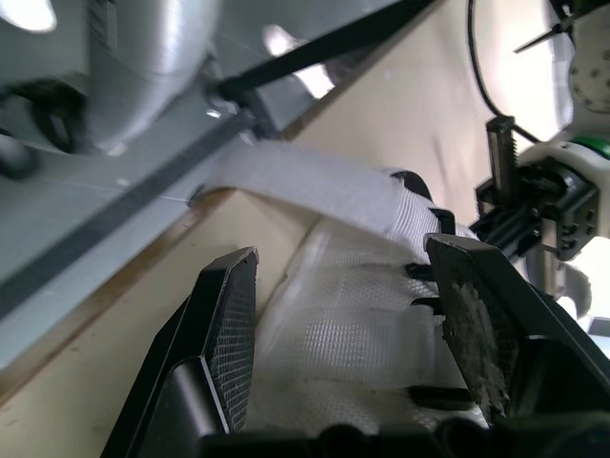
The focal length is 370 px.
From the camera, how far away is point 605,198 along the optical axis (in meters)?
0.173

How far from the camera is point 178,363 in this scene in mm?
60

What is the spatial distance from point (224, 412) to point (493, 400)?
0.052 metres

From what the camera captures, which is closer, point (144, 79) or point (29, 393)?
point (29, 393)

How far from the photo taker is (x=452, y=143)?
0.922ft

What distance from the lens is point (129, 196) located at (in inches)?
30.42

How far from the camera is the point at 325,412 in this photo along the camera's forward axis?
96 mm

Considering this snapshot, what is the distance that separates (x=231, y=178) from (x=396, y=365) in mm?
78

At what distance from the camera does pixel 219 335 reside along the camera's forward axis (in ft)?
0.221

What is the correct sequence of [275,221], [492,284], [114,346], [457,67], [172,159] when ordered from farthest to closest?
[172,159] > [457,67] > [275,221] > [114,346] > [492,284]

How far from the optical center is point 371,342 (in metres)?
0.108

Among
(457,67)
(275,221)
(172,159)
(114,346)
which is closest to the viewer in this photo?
(114,346)

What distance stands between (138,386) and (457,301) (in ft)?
0.219

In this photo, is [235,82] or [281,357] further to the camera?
[235,82]

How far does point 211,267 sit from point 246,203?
0.041 metres

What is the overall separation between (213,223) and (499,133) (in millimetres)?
154

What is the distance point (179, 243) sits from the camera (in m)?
0.108

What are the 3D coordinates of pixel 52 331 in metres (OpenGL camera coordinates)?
(-0.062, -0.024, -0.089)

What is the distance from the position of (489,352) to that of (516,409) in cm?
1.0

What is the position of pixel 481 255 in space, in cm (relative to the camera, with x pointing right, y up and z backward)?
(3.7, -0.5, -7.6)

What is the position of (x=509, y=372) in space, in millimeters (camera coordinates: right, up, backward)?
(36, -25, -65)

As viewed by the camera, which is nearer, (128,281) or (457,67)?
(128,281)

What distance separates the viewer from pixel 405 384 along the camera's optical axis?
98mm
